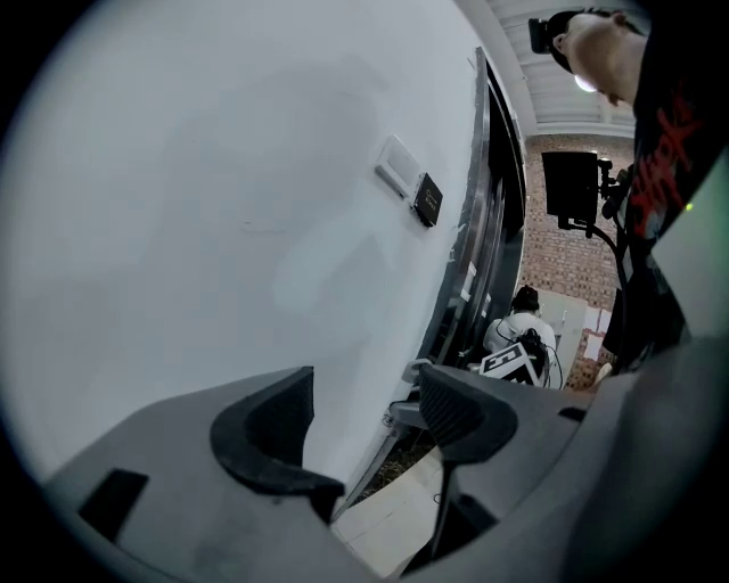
the spot at pixel (276, 418) vs the spot at pixel (439, 375) nearer camera = The spot at pixel (276, 418).
the spot at pixel (440, 430) vs the spot at pixel (491, 412) nearer camera = The spot at pixel (491, 412).
line length the spot at pixel (491, 412) to the spot at pixel (452, 420) = 0.02 m.
the spot at pixel (478, 417) camera depth = 0.04 m.
viewer distance to the spot at pixel (452, 420) = 0.06 m.
the spot at pixel (293, 425) depth estimate = 0.06 m.
